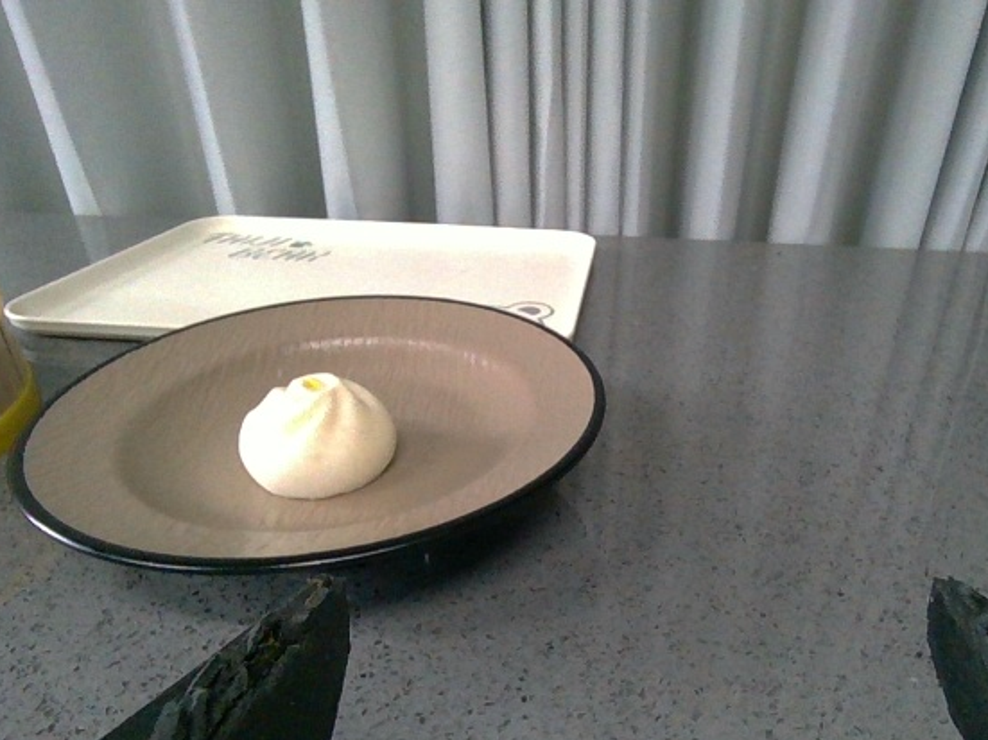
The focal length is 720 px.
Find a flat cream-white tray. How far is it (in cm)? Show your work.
Pixel: (352, 267)
Endpoints: (61, 278), (588, 276)
Size in the image = √((588 − 61)² + (278 − 276)²) = 527 px
Physical size ≈ 39.7 cm
Distance = focal length × physical size ÷ size in the image = 720 × 39.7 ÷ 527 = 54.2 cm
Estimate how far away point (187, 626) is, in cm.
24.6
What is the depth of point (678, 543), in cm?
28.9
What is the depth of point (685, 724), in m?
0.214
